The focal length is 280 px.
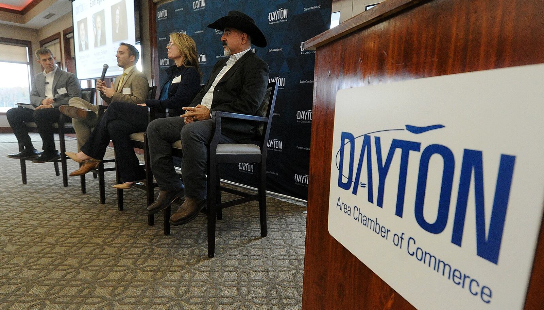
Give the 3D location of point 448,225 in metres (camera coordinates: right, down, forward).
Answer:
(0.22, 0.09, 0.34)

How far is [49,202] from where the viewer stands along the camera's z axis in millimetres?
2023

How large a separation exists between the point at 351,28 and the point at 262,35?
3.98 feet

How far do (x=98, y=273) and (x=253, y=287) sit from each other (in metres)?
0.64

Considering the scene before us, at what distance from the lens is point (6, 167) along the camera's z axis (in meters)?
3.15

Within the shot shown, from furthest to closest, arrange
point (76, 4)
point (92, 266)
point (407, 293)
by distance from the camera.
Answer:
point (76, 4)
point (92, 266)
point (407, 293)

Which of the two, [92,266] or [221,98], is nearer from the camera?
[92,266]

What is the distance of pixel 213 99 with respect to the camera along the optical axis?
5.13 feet

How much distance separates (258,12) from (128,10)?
206cm

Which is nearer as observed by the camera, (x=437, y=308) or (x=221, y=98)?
(x=437, y=308)

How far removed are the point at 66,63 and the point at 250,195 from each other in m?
6.17

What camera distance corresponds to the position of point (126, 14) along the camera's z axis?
345 cm

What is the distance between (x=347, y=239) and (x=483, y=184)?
281mm

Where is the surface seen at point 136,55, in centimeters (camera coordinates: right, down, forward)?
(-106, -78, 221)

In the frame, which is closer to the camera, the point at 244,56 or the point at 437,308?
the point at 437,308

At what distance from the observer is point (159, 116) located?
1.76 metres

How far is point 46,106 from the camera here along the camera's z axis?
2580 millimetres

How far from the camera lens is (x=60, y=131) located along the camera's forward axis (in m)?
2.34

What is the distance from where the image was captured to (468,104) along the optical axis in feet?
1.06

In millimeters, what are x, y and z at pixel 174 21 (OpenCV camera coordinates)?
(-1068, -1466, 3107)

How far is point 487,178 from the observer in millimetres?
302

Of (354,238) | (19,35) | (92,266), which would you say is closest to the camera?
(354,238)

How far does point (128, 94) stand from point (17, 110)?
4.81 feet
